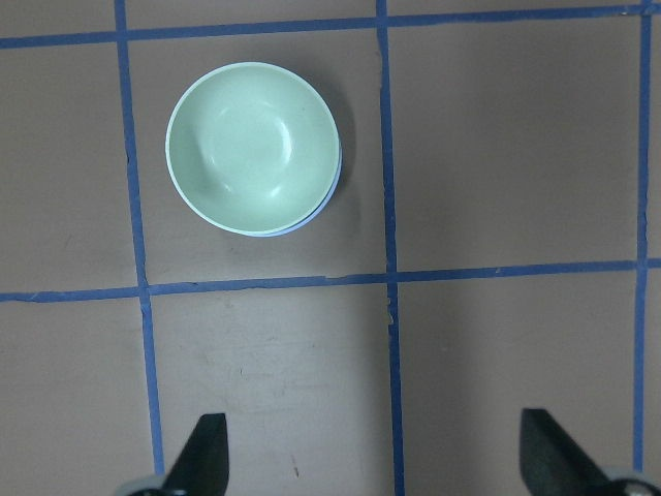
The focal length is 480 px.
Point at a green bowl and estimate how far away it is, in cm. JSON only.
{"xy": [253, 154], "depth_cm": 44.2}
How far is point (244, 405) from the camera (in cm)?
47.8
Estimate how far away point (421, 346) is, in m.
0.471
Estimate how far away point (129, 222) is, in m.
0.461
